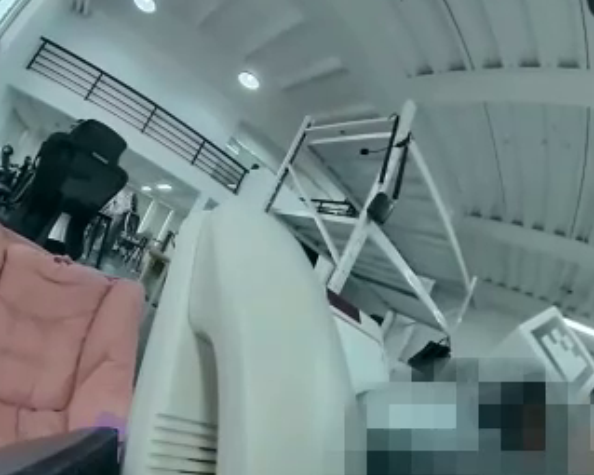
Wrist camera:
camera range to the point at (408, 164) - 1.30 meters
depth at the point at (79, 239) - 1.28 meters
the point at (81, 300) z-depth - 0.73 meters
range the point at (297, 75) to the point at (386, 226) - 4.94 meters
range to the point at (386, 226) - 2.13 meters
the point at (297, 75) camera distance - 5.74 meters
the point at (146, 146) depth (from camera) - 5.69 meters
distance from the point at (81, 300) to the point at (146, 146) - 6.07 meters
